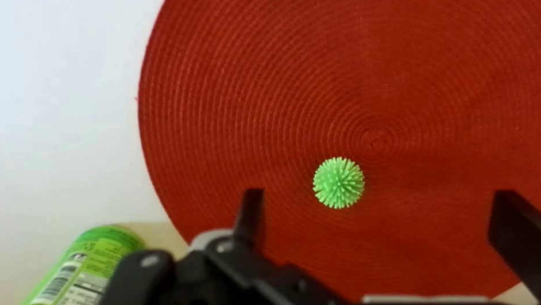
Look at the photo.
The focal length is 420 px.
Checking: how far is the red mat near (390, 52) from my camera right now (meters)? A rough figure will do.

The depth is 0.30 meters.

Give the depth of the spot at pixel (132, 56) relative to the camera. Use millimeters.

325 millimeters or so.

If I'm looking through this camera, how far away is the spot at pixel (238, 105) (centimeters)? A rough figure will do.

I'd say 33 centimeters.

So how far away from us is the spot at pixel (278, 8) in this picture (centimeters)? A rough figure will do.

The depth is 30 centimeters.

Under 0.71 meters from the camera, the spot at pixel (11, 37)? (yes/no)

Yes

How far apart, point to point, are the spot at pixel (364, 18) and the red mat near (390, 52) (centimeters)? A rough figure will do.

I get 3 centimeters.

